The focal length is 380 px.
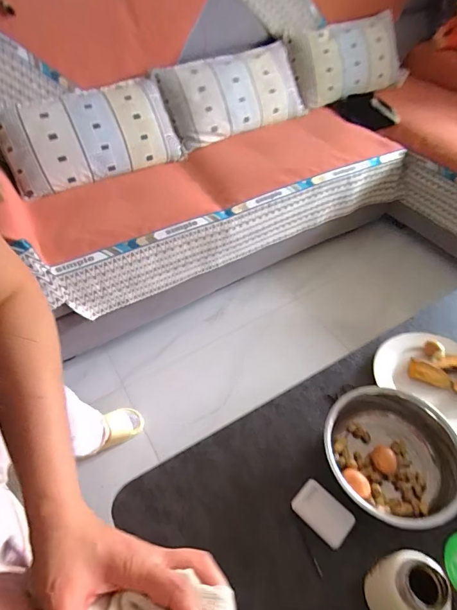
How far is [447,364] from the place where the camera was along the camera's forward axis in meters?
0.854

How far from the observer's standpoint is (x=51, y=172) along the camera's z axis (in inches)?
51.89

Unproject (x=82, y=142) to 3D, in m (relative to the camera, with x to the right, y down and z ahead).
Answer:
(-0.513, -0.572, 1.338)

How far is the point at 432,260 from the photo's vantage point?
68.93 inches

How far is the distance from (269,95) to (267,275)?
2.575 ft

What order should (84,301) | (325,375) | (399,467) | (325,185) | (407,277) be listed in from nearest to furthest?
(399,467) < (325,375) < (84,301) < (325,185) < (407,277)

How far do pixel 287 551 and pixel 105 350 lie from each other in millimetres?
1005

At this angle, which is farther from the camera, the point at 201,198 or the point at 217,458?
the point at 201,198

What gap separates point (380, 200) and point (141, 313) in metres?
1.250

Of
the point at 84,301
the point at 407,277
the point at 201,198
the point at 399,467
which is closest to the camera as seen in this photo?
the point at 399,467

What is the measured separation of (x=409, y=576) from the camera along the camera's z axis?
50.6 cm

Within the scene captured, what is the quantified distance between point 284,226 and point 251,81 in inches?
23.53

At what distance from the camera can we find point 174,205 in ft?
4.547

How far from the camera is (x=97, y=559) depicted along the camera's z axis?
0.841ft

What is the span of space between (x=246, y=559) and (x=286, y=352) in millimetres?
854

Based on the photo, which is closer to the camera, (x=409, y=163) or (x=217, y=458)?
(x=217, y=458)

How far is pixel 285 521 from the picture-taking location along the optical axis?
2.192 feet

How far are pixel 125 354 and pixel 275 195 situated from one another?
2.732 ft

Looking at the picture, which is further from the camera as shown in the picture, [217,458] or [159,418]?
[159,418]

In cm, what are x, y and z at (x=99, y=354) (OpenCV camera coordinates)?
(-47.6, 18.4, 140.7)

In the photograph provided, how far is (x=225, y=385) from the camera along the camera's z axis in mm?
1376

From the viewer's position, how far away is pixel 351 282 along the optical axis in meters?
1.752

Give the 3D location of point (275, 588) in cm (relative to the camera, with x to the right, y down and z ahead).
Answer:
(7.7, 46.1, 62.0)
